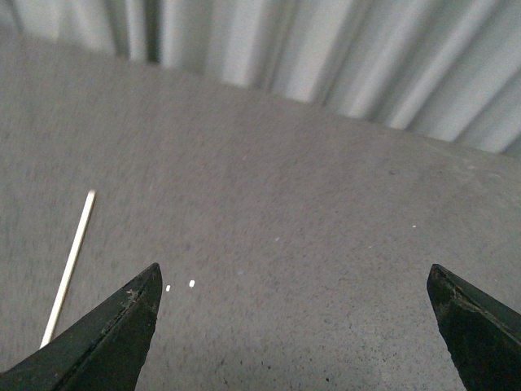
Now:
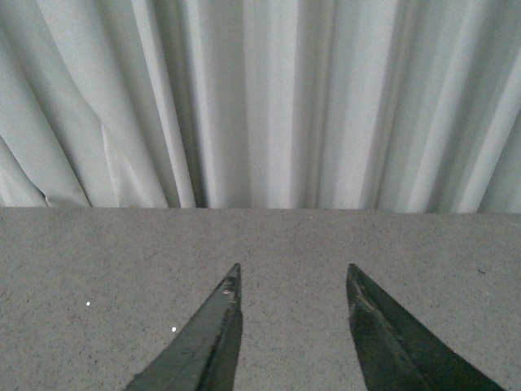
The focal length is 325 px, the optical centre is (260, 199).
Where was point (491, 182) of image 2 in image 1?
[424, 106]
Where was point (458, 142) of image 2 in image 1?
[411, 60]
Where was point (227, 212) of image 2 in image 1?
[180, 73]
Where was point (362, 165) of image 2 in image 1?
[321, 58]
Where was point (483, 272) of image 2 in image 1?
[393, 173]
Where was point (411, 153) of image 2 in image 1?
[368, 58]
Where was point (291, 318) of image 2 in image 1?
[228, 175]
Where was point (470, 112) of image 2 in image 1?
[430, 30]
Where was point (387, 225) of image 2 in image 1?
[328, 121]
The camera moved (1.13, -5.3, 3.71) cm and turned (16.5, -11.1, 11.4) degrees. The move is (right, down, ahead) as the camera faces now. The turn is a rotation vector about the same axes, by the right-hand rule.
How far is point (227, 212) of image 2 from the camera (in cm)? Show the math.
Same point in image 1: (180, 73)
Lens distortion: small
With the camera's turn undone = (180, 73) rotated by (-16.5, 11.1, -11.4) degrees = (235, 185)
Shift in y = 185 − 212 = -27 px
Pixels from centre = 185 − 199 = -14 px
Depth = (focal length × move down − pixels from centre × move ahead) / shift = (325 × (-5.3) − (-14) × 3.71) / (-27) = (-1722.5 − (-51.94)) / (-27) = -1670.56 / (-27) = 61.9 cm
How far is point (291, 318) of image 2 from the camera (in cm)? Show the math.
Same point in image 1: (228, 175)
Lens distortion: small
With the camera's turn undone = (228, 175) rotated by (-16.5, 11.1, -11.4) degrees = (296, 270)
Shift in y = 270 − 318 = -48 px
Pixels from centre = 270 − 199 = 71 px
Depth = (focal length × move down − pixels from centre × move ahead) / shift = (325 × (-5.3) − 71 × 3.71) / (-48) = (-1722.5 − 263.41) / (-48) = -1985.91 / (-48) = 41.4 cm
